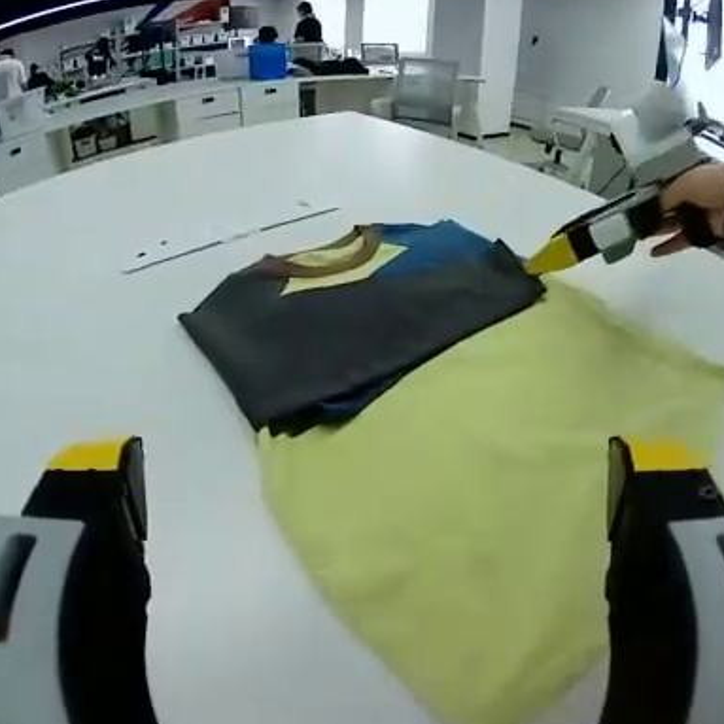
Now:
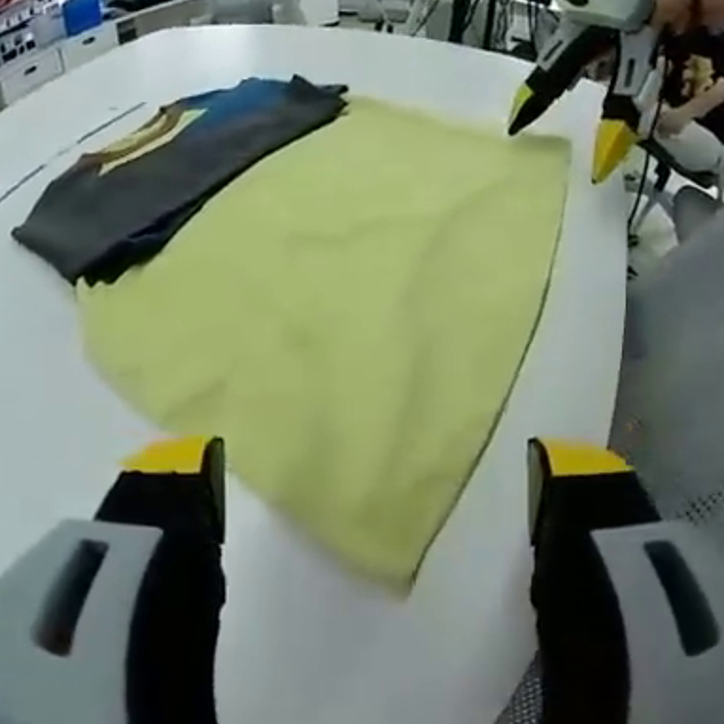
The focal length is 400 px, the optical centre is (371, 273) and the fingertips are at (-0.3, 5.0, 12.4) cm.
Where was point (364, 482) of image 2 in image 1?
[493, 694]
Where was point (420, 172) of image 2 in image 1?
[608, 397]
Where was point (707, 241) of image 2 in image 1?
out of view
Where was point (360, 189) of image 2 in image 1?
[553, 408]
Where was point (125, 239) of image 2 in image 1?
[318, 401]
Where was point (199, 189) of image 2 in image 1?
[397, 361]
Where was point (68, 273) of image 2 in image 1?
[250, 413]
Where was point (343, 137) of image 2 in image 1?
[542, 331]
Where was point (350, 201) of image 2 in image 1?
[544, 420]
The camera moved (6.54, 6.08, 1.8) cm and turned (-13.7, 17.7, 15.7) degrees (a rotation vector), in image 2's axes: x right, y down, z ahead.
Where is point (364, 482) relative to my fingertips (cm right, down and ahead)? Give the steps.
Same point in image 1: (493, 694)
Lens distortion: too large to triangulate
Depth ≈ 13.8 cm
Right of the camera ≈ -0.3 cm
Down from the camera ≈ 8.0 cm
From the fingertips = (right, down, depth) - fingertips = (-0.3, 8.0, 13.8) - (-0.3, 5.0, 12.4) = (0.0, 3.0, 1.4) cm
If I closed now, would that point be between the fingertips? no
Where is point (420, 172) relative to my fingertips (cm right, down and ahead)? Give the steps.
Same point in image 1: (608, 397)
Lens distortion: too large to triangulate
Depth ≈ 29.1 cm
Right of the camera ≈ 3.7 cm
Down from the camera ≈ -7.5 cm
From the fingertips = (right, down, depth) - fingertips = (3.7, -7.5, 29.1) - (-0.3, 5.0, 12.4) = (4.0, -12.5, 16.7) cm
If I closed now, would that point be between the fingertips? no
